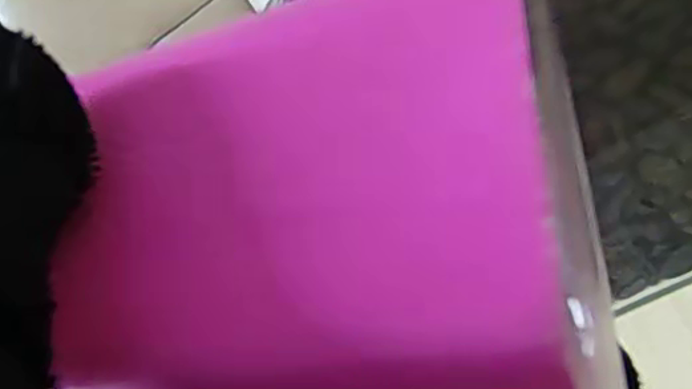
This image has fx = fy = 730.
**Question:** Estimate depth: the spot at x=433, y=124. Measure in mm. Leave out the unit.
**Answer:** 81

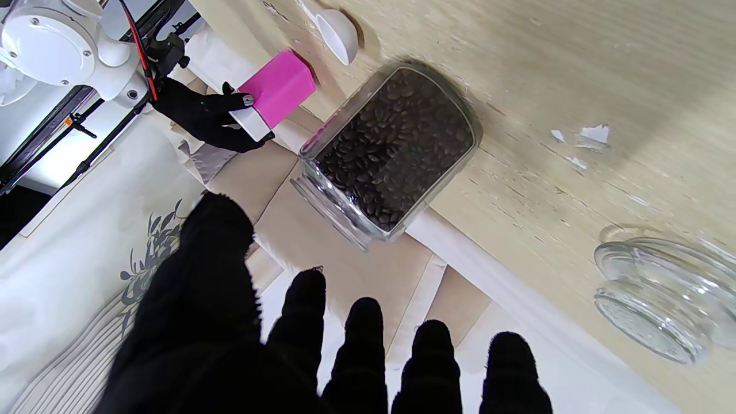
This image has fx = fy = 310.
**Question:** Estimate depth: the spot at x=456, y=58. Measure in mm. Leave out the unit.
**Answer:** 214

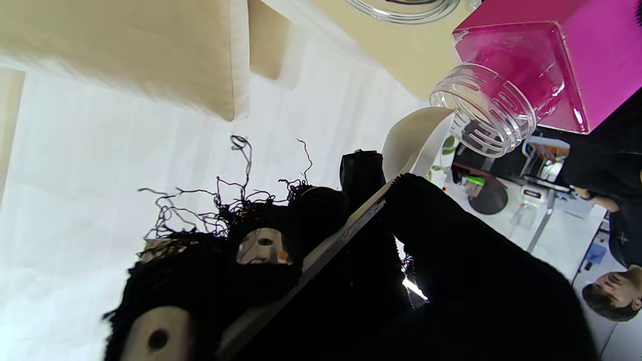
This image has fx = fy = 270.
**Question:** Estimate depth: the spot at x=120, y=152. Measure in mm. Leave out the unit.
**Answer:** 386

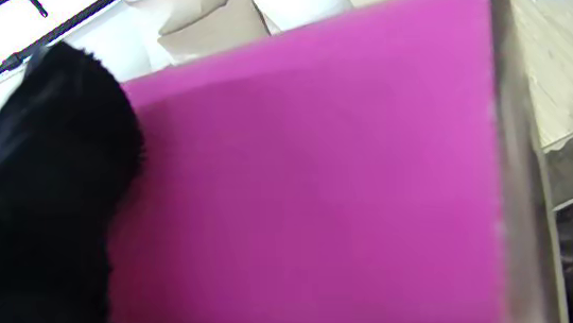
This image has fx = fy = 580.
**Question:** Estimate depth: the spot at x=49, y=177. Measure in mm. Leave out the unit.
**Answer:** 72

